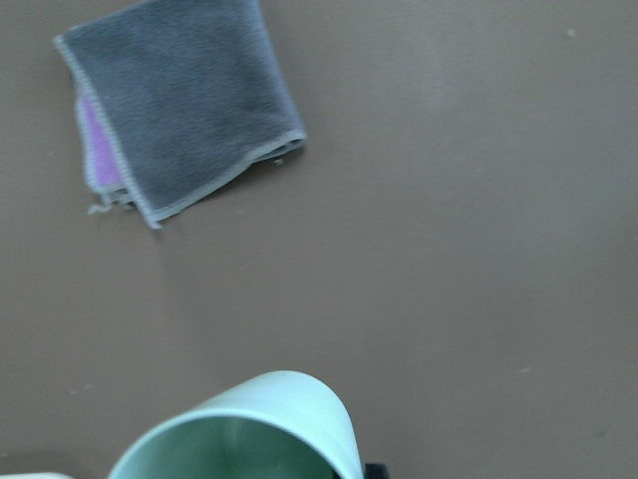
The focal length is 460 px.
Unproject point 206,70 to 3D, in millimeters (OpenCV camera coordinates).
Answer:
(-67, -100, 274)

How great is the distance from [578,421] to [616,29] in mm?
213

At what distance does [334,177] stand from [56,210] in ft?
0.57

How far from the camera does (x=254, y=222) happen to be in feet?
0.88

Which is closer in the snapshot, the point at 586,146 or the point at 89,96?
the point at 586,146

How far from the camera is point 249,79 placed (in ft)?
0.88

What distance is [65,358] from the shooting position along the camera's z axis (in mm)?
270

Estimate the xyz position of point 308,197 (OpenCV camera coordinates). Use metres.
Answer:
(-0.007, -0.024, 0.265)

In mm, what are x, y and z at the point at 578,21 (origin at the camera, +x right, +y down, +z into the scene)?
(146, -123, 260)

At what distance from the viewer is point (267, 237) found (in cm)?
26.5

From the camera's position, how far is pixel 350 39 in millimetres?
276

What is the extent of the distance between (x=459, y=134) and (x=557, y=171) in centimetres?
5.6

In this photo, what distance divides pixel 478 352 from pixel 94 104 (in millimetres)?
264

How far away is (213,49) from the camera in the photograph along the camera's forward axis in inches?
10.82

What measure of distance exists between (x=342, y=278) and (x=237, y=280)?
6.0 centimetres

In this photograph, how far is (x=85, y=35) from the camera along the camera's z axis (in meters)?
0.28

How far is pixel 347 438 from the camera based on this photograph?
0.21 metres

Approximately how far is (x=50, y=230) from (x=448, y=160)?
0.794ft

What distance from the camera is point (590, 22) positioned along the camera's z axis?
0.26m

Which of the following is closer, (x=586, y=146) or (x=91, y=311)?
(x=586, y=146)

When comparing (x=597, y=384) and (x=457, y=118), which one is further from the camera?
(x=457, y=118)
